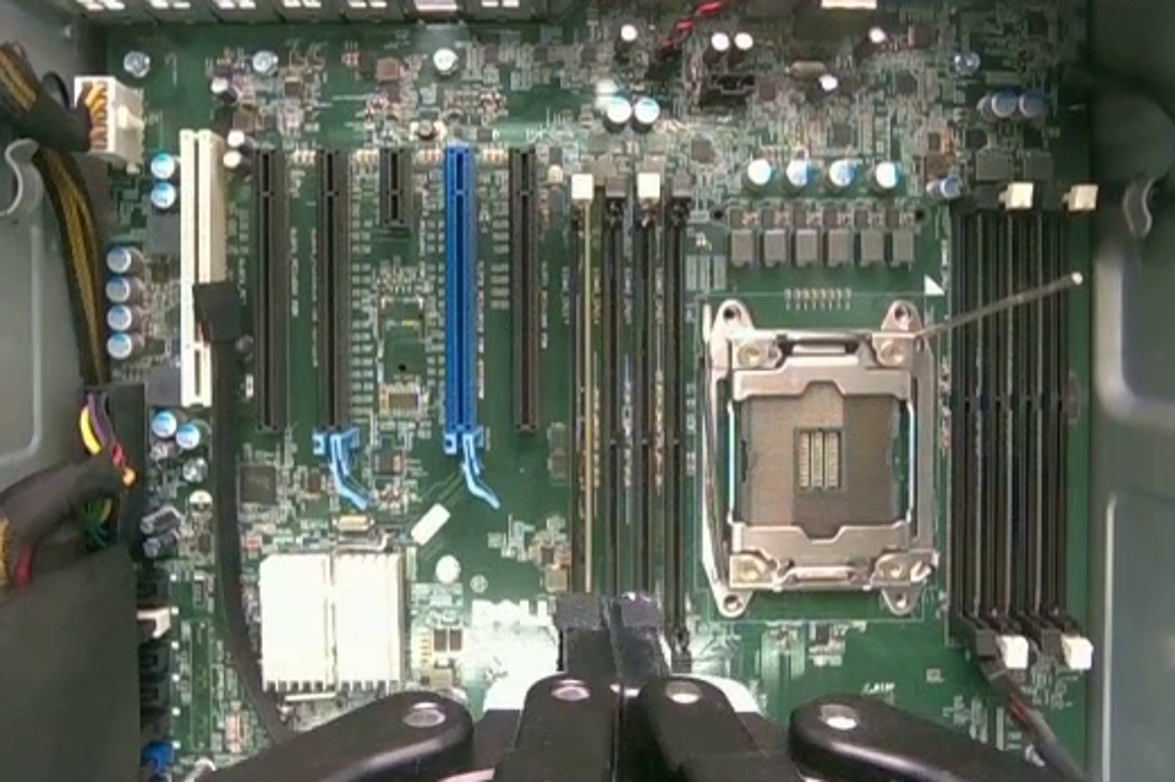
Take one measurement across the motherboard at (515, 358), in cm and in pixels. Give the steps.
Physical size ~ 31.9 cm
Edge pixels: (119, 366), (1088, 347)
Size in pixels = sqrt((1088 - 119)**2 + (366 - 347)**2) = 969 px
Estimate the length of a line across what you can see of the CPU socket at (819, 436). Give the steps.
Physical size ~ 8.3 cm
Edge pixels: (819, 331), (819, 588)
Size in pixels = 588 - 331 = 257 px
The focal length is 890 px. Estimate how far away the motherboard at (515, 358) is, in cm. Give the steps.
Depth = focal length * physical size / size in pixels = 890 * 31.9 / 969 = 29.3 cm
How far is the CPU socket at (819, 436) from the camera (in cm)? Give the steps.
Depth = focal length * physical size / size in pixels = 890 * 8.3 / 257 = 28.7 cm
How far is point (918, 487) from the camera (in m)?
0.291
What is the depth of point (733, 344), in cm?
28.8
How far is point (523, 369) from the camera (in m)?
0.288
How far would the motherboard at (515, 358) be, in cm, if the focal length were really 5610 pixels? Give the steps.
Depth = focal length * physical size / size in pixels = 5610 * 31.9 / 969 = 184.7 cm
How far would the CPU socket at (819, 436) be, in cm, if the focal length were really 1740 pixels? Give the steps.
Depth = focal length * physical size / size in pixels = 1740 * 8.3 / 257 = 56.2 cm
